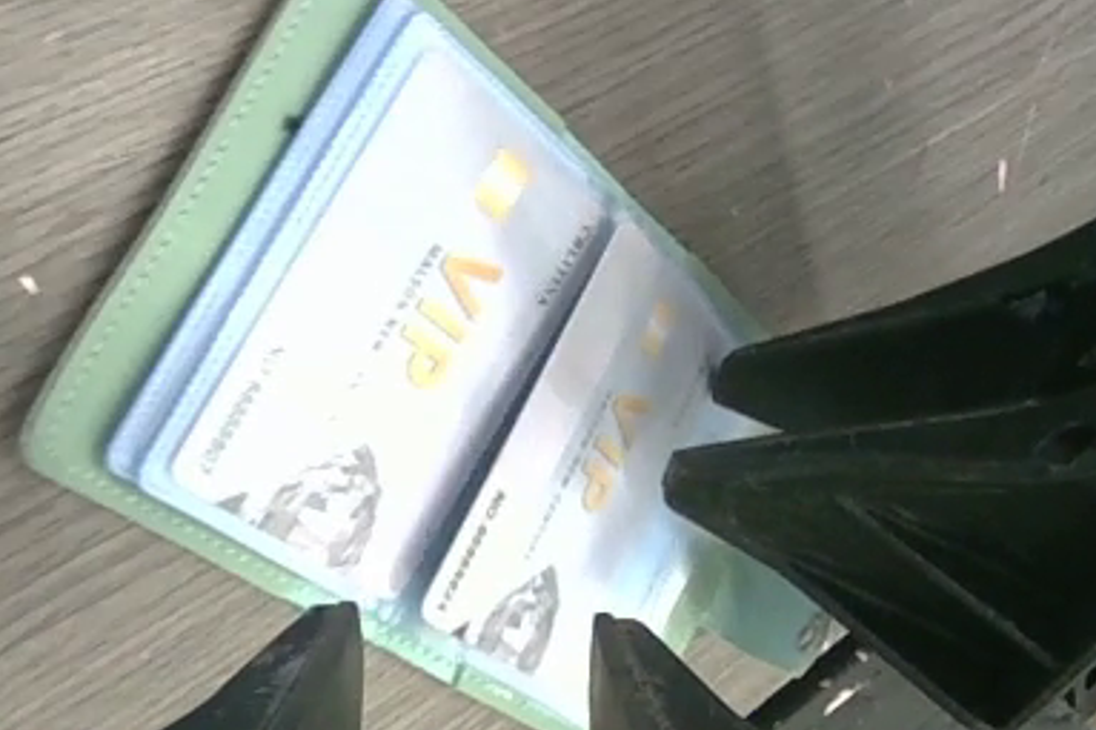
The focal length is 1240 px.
> Looking at this picture, how long is the credit card at [319, 453]?
Estimated 9.1 cm.
